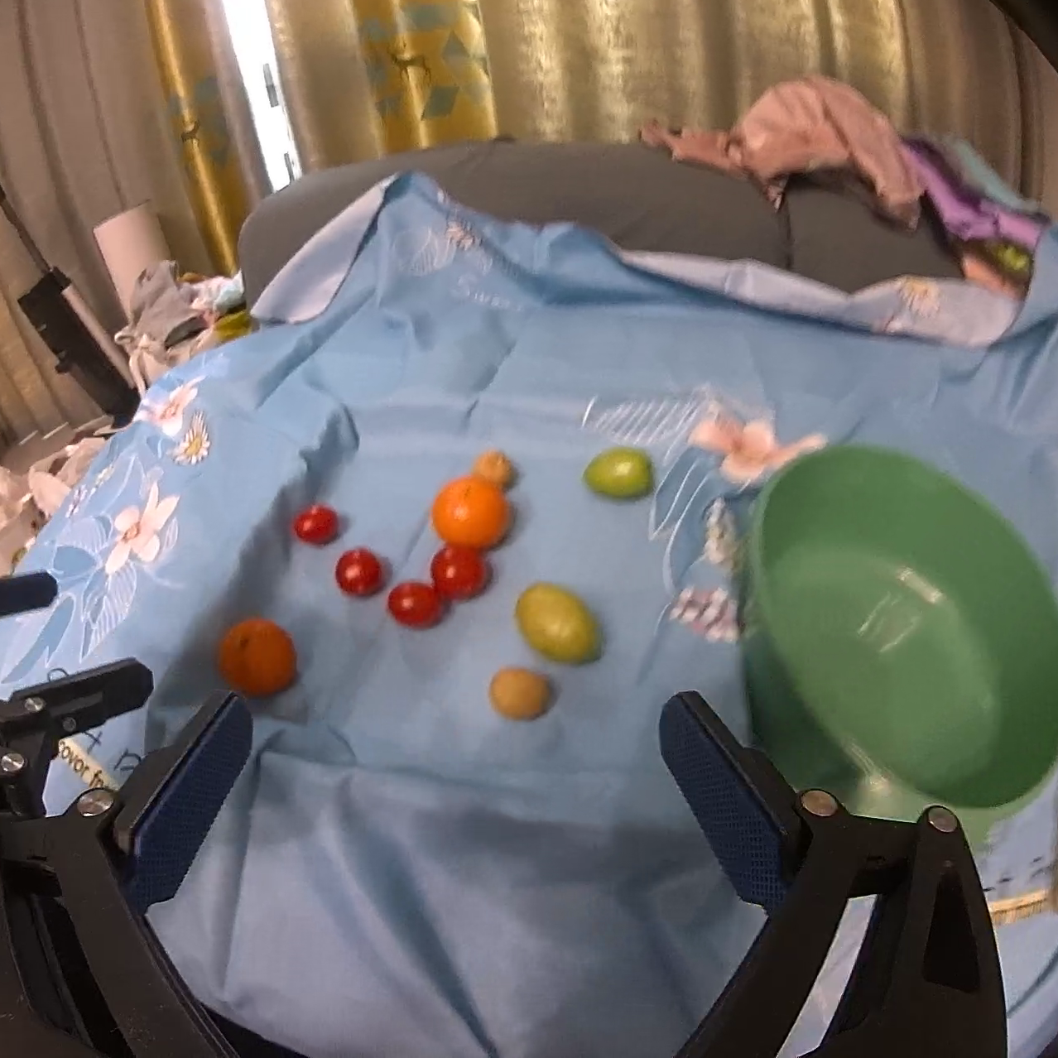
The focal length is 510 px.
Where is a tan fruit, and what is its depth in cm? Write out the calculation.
Position in the image: (519, 690)
Endpoints: (488, 694), (552, 694)
Size in the image = 552 − 488 = 64 px
Real size ≈ 2.9 cm
Distance = focal length × real size / size in the image = 510 × 2.9 / 64 = 23.1 cm
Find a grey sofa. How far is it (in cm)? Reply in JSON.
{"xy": [583, 189], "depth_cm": 48.9}
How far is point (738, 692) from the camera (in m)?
0.186
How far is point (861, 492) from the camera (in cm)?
22.3
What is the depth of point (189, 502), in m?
0.382
